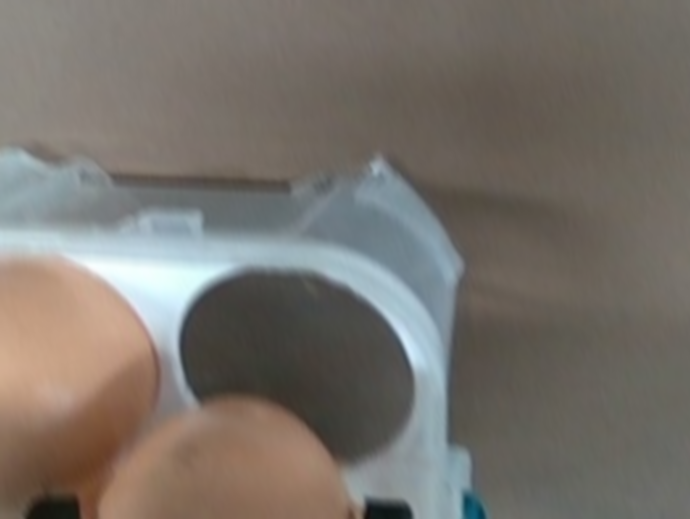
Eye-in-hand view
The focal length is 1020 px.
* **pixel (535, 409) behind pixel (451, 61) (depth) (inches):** 1.1
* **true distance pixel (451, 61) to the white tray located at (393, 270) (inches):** 1.5
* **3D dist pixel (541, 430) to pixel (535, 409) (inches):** 0.2
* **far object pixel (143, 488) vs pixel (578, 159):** pixel (578, 159)
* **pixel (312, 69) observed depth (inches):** 7.1
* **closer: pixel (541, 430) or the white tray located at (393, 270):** white tray located at (393, 270)
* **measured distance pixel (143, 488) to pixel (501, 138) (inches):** 3.4
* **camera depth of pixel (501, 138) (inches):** 7.1
